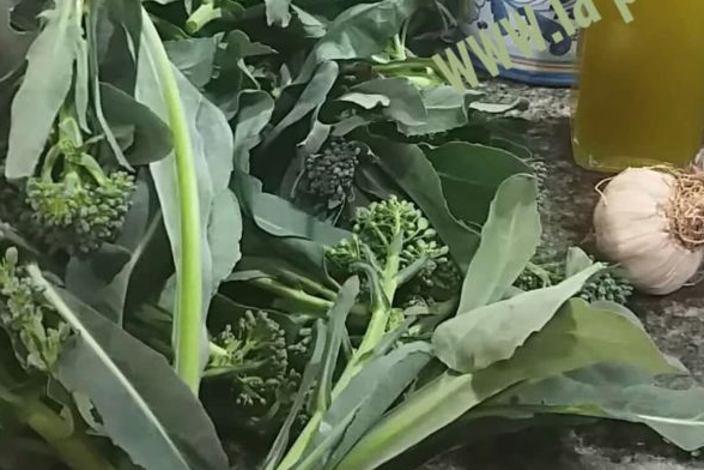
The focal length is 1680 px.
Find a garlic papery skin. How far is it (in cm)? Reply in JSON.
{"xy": [643, 232], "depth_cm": 67.9}
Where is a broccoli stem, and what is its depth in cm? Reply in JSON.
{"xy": [188, 217], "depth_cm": 56.6}
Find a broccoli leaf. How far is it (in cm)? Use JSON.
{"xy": [667, 413], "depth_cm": 59.9}
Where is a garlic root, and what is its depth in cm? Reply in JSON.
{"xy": [672, 220], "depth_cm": 67.7}
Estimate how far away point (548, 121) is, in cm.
82.7
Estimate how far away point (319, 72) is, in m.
0.676
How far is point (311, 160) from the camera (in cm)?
65.1
